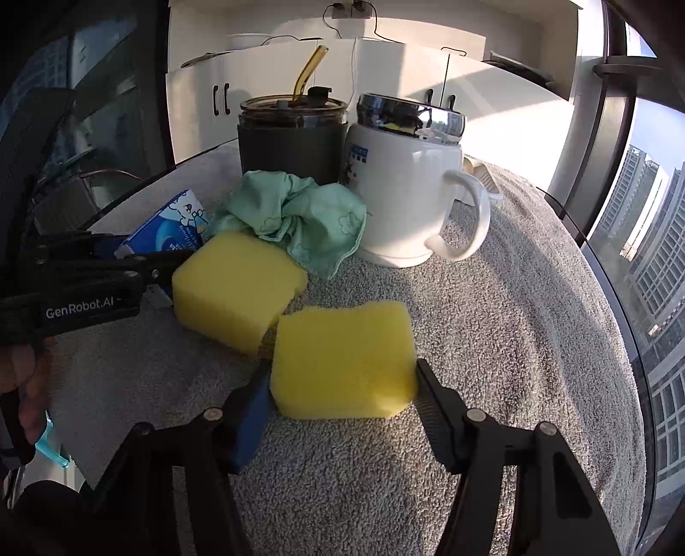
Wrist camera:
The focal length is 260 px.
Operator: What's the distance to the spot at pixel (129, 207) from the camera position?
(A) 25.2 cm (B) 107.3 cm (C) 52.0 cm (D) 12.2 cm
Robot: A
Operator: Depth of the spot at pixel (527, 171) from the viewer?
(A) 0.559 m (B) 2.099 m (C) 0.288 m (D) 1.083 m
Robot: A
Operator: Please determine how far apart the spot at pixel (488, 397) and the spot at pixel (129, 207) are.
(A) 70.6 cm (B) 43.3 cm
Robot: B
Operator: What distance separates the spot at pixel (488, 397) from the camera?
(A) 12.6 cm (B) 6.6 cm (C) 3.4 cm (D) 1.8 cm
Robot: A
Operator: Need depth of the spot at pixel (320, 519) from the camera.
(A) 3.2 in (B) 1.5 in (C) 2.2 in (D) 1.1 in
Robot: A
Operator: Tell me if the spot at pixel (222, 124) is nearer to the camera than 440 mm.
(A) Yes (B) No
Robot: B
